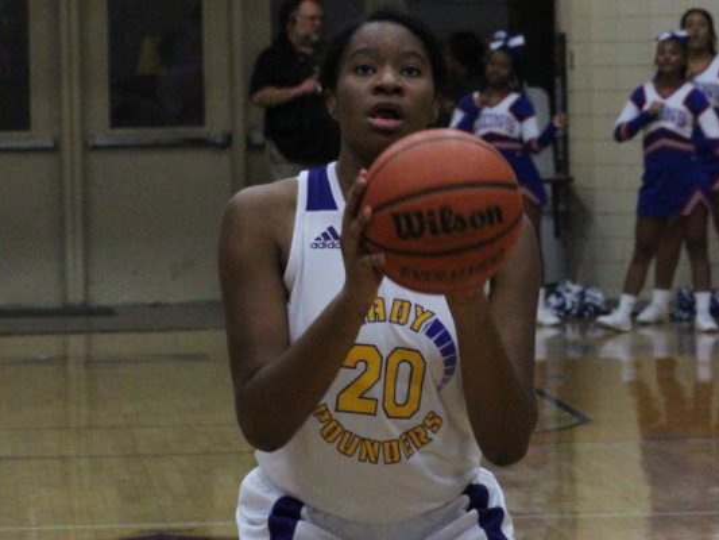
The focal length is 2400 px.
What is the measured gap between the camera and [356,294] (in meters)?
3.55

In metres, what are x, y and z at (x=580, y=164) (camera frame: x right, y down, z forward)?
(1.59, -0.76, 17.18)

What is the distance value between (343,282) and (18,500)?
4.46 m

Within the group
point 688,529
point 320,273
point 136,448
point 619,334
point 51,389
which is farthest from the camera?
point 619,334

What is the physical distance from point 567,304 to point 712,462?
726 cm

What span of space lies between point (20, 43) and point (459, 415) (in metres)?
13.5

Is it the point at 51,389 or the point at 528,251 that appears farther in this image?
the point at 51,389

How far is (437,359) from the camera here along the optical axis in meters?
4.06

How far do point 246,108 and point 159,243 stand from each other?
46.3 inches

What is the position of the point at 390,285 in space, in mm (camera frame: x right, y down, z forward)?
(53, 26, 4084)

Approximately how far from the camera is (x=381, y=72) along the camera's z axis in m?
4.05

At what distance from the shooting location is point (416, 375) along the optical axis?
4.06 meters

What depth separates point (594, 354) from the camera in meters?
13.7

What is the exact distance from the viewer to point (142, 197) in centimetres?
1750

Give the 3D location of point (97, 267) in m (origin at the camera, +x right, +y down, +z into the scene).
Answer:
(-1.91, -0.01, 17.52)

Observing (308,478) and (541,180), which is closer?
(308,478)

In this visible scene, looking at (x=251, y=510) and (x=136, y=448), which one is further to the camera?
(x=136, y=448)

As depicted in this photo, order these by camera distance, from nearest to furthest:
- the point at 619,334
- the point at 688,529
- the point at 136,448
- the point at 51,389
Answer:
the point at 688,529 → the point at 136,448 → the point at 51,389 → the point at 619,334

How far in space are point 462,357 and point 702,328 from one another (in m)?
11.4

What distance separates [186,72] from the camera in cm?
1753

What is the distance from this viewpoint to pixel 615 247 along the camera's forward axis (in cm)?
1700

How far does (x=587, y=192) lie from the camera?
675 inches

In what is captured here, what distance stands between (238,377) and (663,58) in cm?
1098
